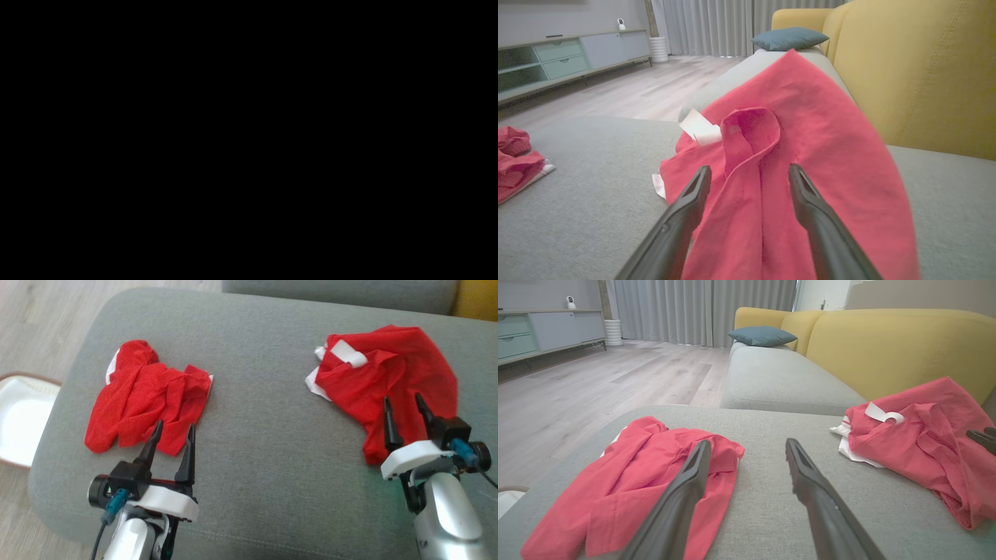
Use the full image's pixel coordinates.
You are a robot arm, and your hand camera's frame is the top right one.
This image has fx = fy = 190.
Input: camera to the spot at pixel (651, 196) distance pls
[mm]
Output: Roughly 219 millimetres
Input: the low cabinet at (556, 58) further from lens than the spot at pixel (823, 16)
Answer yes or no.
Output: No
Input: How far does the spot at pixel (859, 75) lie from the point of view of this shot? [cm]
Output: Roughly 68.9 centimetres
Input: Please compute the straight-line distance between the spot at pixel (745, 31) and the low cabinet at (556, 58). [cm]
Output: Roughly 260.6 centimetres
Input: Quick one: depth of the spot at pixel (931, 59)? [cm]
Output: Roughly 34.0 centimetres
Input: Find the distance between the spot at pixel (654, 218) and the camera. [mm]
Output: Roughly 196 millimetres
